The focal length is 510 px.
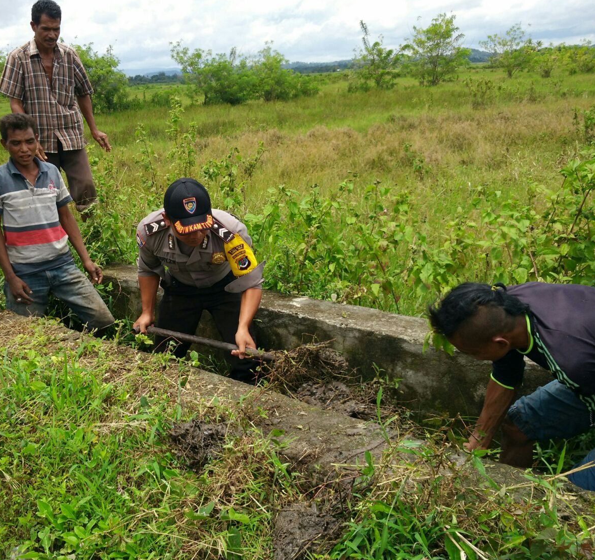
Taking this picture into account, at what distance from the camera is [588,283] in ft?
8.96

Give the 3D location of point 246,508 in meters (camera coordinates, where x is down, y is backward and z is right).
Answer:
(0.80, -1.80, -0.18)

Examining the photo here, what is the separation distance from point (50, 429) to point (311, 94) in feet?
55.9

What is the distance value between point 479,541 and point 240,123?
11332 millimetres

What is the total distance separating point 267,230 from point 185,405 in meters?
1.91

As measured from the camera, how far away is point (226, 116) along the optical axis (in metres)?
13.0

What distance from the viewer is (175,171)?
5.58 meters

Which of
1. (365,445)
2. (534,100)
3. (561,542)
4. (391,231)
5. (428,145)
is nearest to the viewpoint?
(561,542)

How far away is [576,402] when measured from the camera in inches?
89.2

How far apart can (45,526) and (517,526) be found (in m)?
1.57

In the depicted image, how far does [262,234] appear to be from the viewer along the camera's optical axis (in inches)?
160

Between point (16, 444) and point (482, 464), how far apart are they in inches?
70.8

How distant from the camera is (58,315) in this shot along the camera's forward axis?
400 centimetres

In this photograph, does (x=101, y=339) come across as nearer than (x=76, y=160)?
Yes

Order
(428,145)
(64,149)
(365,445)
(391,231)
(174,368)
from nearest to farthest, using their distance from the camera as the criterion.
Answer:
1. (365,445)
2. (174,368)
3. (391,231)
4. (64,149)
5. (428,145)

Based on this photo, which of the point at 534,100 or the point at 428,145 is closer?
the point at 428,145

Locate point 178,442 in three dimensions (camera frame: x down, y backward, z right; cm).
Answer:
(65, -207, -48)

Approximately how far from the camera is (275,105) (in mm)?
15079

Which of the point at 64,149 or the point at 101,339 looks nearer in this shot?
the point at 101,339

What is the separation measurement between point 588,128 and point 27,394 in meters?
7.73

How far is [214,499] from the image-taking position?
5.87 ft

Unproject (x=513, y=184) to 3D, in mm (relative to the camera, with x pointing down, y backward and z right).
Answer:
(-1086, -5819, 2459)

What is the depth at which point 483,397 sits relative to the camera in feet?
8.60
